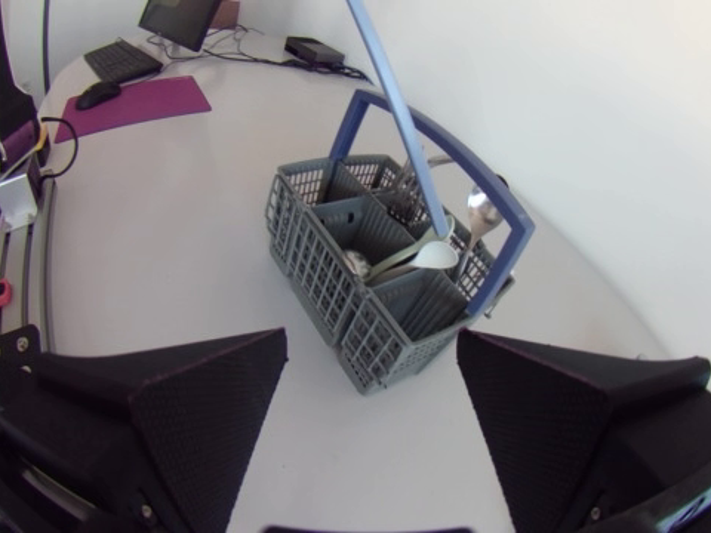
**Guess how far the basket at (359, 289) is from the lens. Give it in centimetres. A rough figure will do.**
Maybe 25cm.

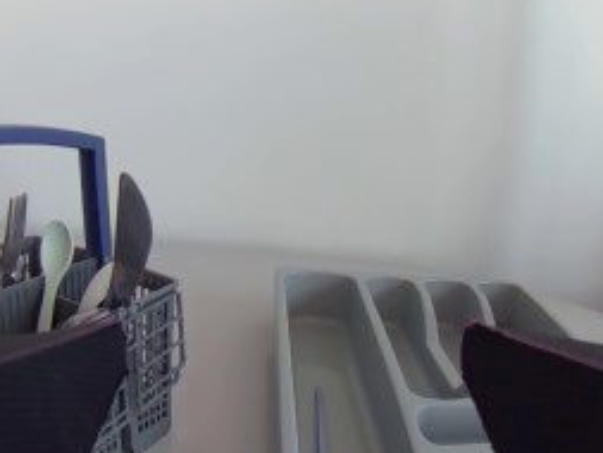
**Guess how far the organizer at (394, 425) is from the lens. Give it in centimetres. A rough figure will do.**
Maybe 36cm.

